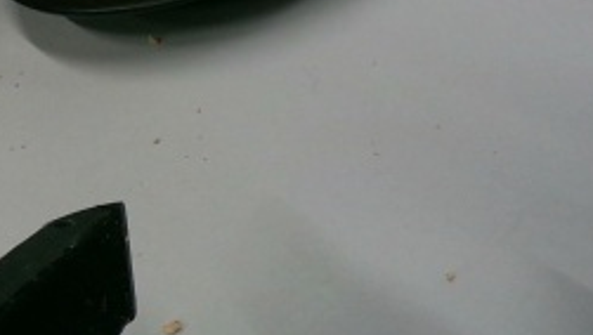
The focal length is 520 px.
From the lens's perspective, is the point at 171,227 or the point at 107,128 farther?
the point at 107,128

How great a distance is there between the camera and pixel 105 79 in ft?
0.659

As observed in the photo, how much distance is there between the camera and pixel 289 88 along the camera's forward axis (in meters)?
0.171

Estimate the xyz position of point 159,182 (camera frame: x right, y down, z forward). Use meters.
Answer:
(-0.042, 0.005, 0.161)

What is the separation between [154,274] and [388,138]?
0.075 meters

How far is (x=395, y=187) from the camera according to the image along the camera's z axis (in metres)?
0.137

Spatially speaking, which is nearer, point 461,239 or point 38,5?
point 461,239

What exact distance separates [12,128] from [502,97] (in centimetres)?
17.2

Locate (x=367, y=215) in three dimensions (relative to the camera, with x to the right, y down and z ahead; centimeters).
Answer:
(1.9, 1.3, 13.5)

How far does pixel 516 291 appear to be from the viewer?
0.112 metres

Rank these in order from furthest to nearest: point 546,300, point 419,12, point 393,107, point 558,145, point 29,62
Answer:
point 29,62
point 419,12
point 393,107
point 558,145
point 546,300

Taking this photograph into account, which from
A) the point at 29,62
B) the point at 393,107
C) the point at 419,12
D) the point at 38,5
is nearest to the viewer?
the point at 393,107

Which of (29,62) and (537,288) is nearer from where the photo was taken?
(537,288)

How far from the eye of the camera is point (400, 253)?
12.6 cm

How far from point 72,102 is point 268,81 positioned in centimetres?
7.7

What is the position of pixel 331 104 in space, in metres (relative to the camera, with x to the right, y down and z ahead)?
(0.011, -0.020, 0.162)

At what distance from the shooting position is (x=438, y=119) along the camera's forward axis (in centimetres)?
14.7

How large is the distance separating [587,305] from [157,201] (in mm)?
117

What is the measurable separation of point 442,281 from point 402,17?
0.327 ft

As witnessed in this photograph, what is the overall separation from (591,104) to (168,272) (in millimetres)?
124

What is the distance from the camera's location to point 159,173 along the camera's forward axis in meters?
0.164

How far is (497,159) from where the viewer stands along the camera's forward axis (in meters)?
0.134

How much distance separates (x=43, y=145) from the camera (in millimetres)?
186
